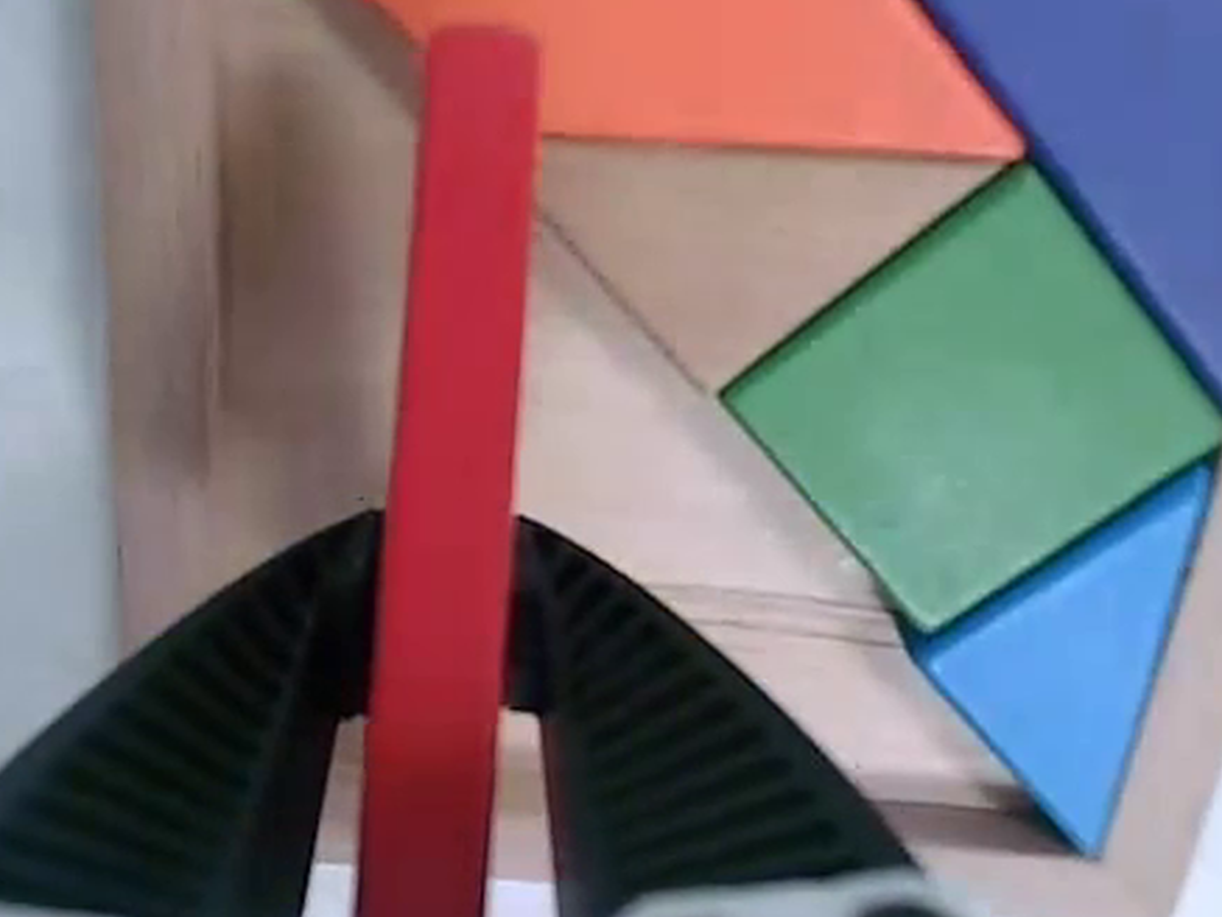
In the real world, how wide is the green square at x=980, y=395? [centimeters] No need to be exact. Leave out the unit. 3
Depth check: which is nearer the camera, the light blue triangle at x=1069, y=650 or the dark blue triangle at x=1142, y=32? dark blue triangle
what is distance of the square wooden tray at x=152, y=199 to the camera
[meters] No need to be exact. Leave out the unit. 0.12
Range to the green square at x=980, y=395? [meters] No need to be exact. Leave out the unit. 0.12
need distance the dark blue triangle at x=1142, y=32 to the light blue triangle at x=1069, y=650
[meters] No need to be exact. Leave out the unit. 0.06
